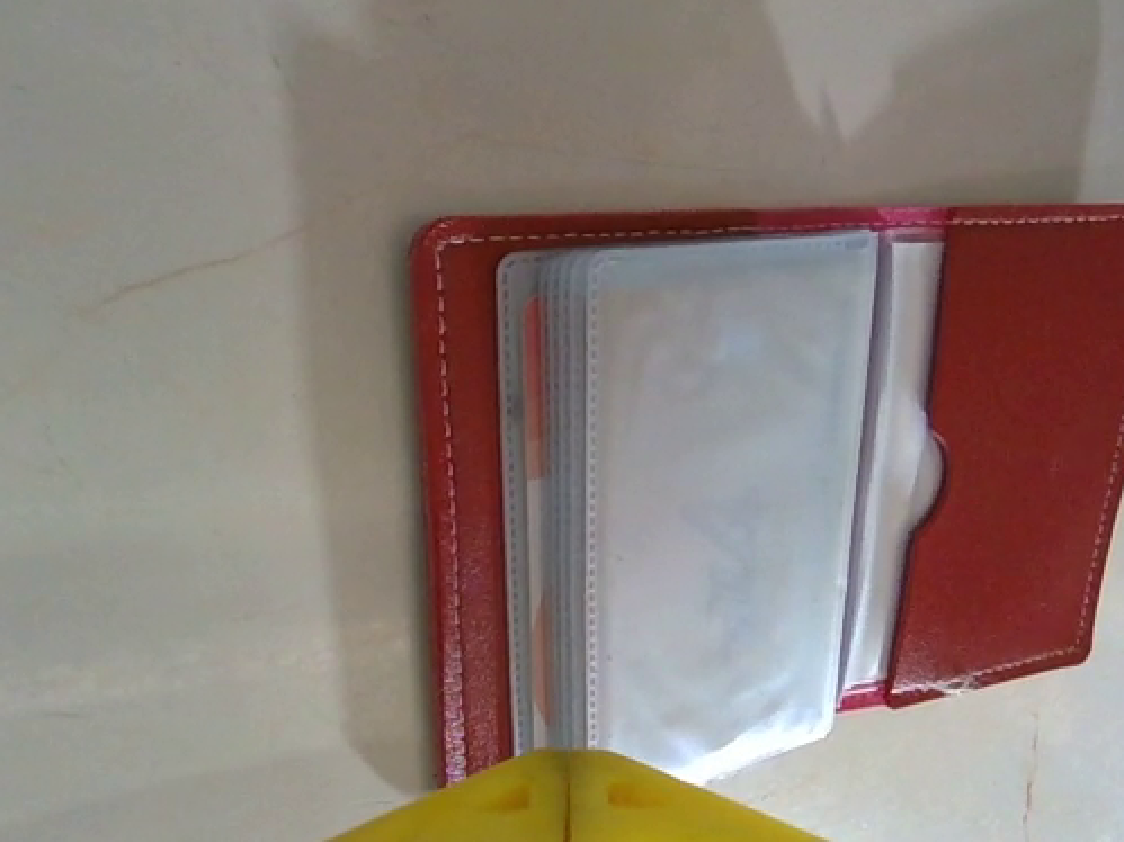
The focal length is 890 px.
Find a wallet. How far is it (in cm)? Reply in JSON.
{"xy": [672, 401], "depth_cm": 13.3}
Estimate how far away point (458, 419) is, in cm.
12.5
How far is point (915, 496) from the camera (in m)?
0.173
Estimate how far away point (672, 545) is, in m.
0.141
